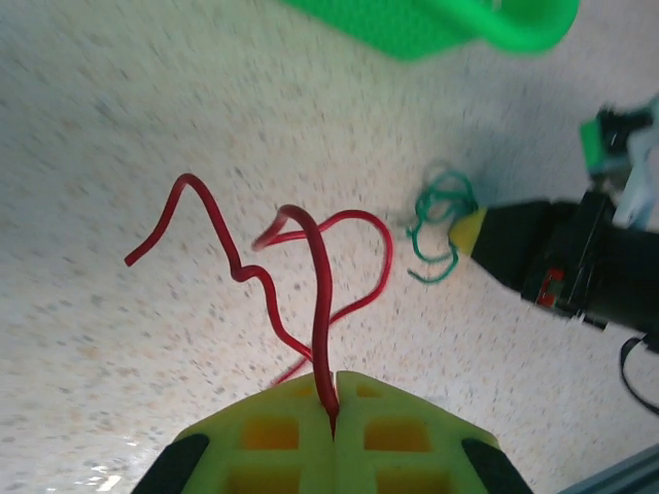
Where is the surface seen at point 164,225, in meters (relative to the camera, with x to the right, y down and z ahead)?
(-0.083, -0.010, 0.200)

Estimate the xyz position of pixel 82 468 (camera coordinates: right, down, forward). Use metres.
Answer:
(-0.112, 0.101, 0.180)

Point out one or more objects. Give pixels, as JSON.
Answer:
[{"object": "red cable", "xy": [321, 310]}]

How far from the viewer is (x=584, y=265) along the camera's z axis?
0.203 meters

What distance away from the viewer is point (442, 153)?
0.997ft

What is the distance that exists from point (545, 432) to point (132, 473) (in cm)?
32.2

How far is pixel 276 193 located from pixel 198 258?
0.192ft

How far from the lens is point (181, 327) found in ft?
0.673

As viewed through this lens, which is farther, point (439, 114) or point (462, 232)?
point (439, 114)

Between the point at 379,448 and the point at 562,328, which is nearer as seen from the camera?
the point at 379,448

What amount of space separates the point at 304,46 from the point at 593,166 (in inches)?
7.44

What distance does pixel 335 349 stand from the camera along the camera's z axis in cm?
24.7

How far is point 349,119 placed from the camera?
0.866 feet

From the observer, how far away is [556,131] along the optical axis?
1.245 ft

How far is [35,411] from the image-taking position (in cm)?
17.3

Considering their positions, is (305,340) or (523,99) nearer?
(305,340)

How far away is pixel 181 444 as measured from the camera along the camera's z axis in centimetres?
6.2

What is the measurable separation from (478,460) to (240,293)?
178mm
